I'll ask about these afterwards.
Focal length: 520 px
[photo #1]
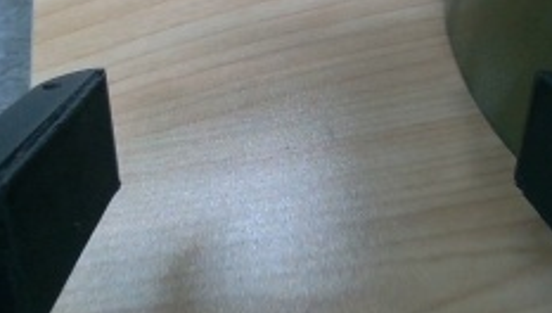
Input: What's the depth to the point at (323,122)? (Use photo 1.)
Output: approximately 13.7 cm
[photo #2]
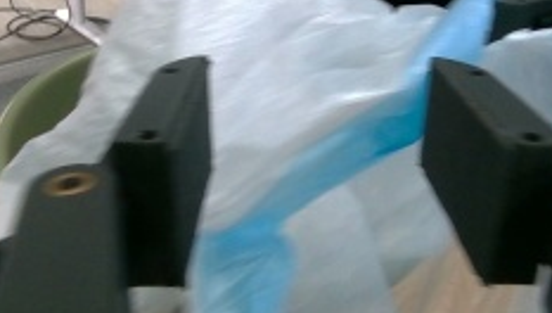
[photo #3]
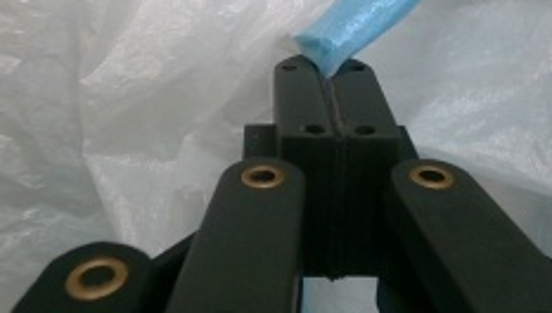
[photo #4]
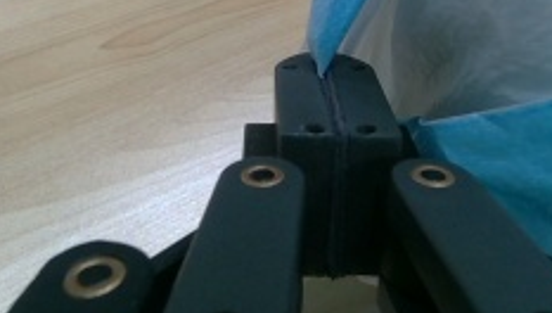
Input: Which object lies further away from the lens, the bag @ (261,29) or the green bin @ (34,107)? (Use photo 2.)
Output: the green bin
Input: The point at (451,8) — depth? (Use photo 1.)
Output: approximately 13.8 cm
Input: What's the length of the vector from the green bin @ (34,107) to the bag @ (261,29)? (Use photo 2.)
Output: approximately 15.2 cm
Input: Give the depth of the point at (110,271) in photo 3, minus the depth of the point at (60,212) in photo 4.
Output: -15.2 cm
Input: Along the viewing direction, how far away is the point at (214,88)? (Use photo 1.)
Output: approximately 14.3 cm
